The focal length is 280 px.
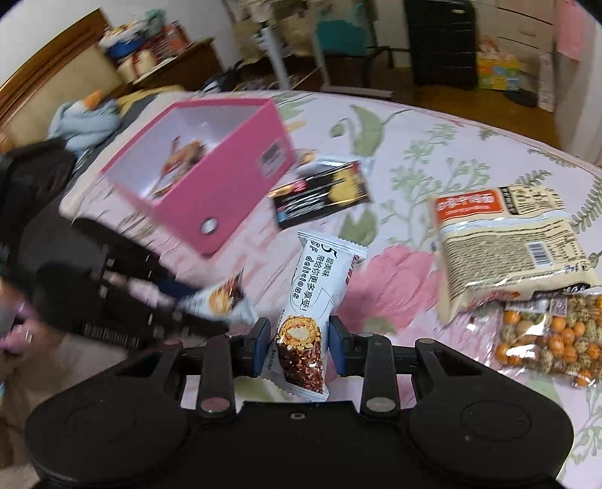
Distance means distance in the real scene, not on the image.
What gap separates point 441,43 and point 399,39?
1.083 feet

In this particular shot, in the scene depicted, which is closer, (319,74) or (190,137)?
(190,137)

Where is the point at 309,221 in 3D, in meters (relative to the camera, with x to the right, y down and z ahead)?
(0.014, -0.048, 0.335)

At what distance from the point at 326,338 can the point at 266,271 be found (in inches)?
7.26

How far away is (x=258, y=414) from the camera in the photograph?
0.179 feet

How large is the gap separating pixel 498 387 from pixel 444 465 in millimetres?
31

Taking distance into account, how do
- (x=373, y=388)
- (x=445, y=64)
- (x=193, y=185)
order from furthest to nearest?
(x=445, y=64) → (x=193, y=185) → (x=373, y=388)

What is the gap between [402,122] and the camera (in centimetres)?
39.1

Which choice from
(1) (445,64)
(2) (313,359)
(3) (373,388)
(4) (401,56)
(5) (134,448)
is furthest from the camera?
(4) (401,56)

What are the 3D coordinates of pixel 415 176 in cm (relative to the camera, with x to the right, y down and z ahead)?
(15.0, -10.8, 32.4)

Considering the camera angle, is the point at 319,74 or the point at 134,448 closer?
the point at 134,448

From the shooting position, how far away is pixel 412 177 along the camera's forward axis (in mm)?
324

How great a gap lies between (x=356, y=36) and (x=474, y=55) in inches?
25.07

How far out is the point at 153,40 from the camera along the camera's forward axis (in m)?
1.005

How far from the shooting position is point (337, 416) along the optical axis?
0.179ft

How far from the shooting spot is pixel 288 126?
0.464 m

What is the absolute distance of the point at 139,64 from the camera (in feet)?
3.187

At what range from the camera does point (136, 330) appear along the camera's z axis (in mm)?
138

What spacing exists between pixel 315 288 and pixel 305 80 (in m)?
1.294

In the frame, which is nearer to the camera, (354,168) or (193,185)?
(193,185)

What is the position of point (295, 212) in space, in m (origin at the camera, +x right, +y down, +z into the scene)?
(-0.002, -0.059, 0.331)

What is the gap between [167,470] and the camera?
35mm

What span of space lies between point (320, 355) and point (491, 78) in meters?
1.687
